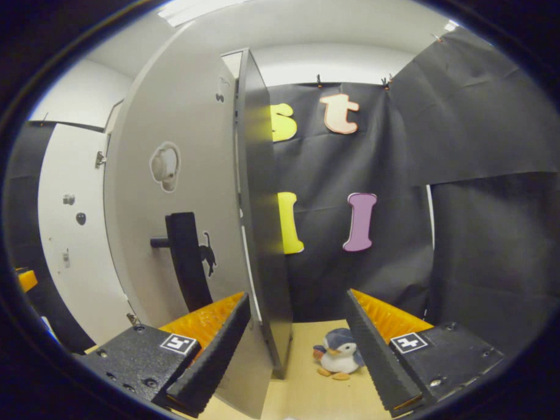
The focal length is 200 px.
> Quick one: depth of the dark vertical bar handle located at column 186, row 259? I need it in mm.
About 121 millimetres.
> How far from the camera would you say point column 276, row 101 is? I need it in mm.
About 853 millimetres.
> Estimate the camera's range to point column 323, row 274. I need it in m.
About 0.837 metres.
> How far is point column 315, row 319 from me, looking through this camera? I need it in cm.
About 84.1 centimetres.
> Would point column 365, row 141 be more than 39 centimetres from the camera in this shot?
Yes.
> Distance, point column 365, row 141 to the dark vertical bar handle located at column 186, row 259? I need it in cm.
About 91.6 centimetres.
